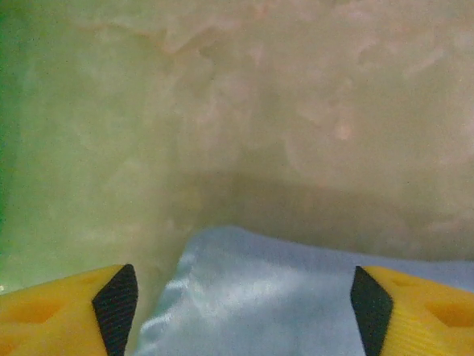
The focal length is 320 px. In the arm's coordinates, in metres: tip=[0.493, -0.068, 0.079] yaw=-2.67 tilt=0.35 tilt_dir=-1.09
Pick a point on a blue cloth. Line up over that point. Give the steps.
Blue cloth: pixel (256, 300)
Going straight down, the gripper lands at: (244, 203)
Error right in the image ≈ 0.006 m
Error up in the image ≈ -0.038 m
Image right, in the arm's axes = (cos(yaw), sin(yaw)) = (cos(-2.67), sin(-2.67)) = (-0.891, -0.454)
Image up, in the arm's axes = (-sin(yaw), cos(yaw)) = (0.454, -0.891)
Move = error right · image right + error up · image up = 0.006 · (-0.891, -0.454) + (-0.038) · (0.454, -0.891) = (-0.023, 0.031) m
New position = tip + move = (0.493, -0.068) + (-0.023, 0.031) = (0.470, -0.037) m
Distance to move = √((-0.023)² + 0.031²) = 0.039 m
Lined up before moving (within 0.02 m)? 0.039 ≥ 0.02, so no
